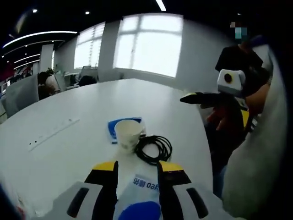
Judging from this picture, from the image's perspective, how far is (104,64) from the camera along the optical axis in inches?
102.92

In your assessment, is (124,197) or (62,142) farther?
(62,142)

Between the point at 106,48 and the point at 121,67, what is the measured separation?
0.896 metres

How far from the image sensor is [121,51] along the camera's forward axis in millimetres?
2315

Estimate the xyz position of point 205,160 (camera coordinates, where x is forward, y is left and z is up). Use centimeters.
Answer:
(26.5, -21.7, -16.1)

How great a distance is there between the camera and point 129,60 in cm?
233.8

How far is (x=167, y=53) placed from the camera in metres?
1.874

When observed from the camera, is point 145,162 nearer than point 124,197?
No

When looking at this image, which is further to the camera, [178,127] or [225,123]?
[178,127]

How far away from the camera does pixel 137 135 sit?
0.824 ft

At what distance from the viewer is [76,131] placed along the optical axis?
303 millimetres

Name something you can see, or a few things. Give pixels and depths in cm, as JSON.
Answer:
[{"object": "packet", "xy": [142, 197], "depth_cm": 15.9}]

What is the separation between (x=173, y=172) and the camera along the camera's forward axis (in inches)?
3.01

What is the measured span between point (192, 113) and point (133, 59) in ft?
7.486

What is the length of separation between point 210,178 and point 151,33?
8.878 feet

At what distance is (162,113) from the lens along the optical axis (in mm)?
541

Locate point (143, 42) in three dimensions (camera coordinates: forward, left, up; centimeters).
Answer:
(197.3, -0.9, 181.3)

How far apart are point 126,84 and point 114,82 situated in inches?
6.63
